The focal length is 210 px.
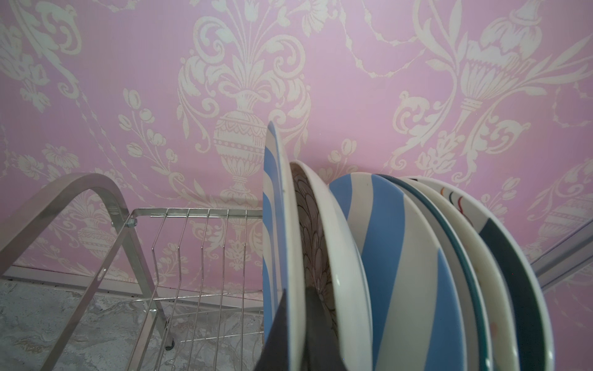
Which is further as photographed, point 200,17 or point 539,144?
point 539,144

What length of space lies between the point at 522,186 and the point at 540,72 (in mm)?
167

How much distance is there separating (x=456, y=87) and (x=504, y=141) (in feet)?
0.369

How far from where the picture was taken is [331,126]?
0.929 feet

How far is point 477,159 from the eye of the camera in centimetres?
30.1

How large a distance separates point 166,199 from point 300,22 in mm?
330

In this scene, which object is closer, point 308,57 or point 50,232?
point 308,57

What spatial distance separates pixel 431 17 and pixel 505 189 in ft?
0.907

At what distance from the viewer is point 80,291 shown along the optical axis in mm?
455

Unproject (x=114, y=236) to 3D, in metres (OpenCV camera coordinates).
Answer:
(-0.371, 0.105, 0.419)

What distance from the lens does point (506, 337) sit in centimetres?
10.3

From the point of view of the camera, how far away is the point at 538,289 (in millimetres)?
117

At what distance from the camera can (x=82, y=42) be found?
0.240 meters

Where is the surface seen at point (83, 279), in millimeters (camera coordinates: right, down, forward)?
(-493, 213, 478)

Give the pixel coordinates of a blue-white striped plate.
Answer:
(272, 209)

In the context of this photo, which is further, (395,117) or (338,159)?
(338,159)

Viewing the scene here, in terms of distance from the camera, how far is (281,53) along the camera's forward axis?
23.9 cm

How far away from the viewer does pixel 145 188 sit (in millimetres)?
352

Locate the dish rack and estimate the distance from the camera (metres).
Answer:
[192, 257], 0.444 metres
